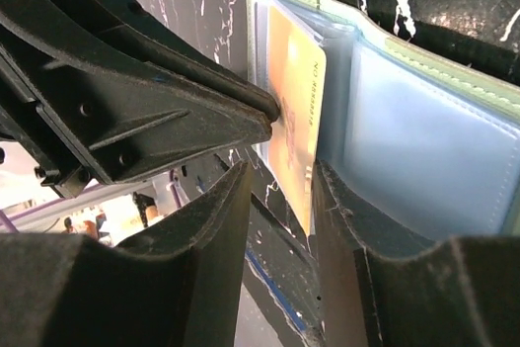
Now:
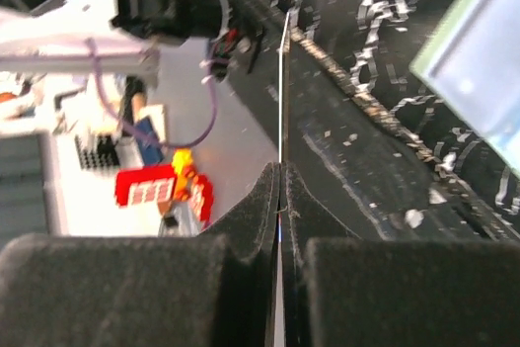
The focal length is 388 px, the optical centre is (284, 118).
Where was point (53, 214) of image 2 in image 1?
hidden
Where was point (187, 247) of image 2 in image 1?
on the gripper
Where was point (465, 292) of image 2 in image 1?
on the gripper
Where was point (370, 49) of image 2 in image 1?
hidden
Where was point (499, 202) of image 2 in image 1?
hidden
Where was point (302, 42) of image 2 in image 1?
hidden
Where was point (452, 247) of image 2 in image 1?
on the gripper
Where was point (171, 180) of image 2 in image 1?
hidden
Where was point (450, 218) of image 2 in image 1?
hidden
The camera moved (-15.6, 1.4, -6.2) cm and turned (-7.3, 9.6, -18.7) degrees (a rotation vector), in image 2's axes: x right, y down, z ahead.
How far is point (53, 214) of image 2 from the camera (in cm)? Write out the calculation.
In image 1: hidden, so can't triangulate
Depth by eye ≈ 234.8 cm
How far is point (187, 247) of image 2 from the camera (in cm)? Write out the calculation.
In image 1: it moves with the camera, so can't triangulate
Depth by eye ≈ 3.3 cm
